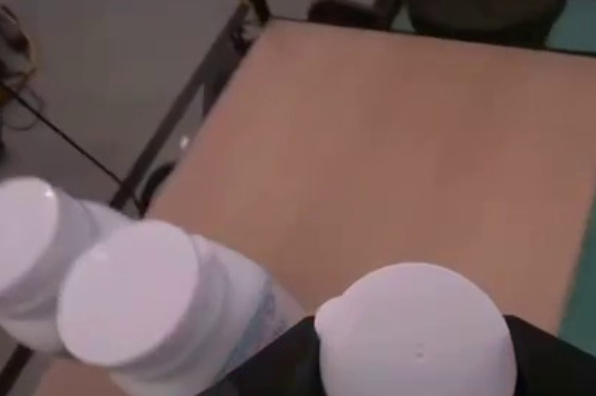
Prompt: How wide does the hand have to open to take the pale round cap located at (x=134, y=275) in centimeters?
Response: 3.8 cm.

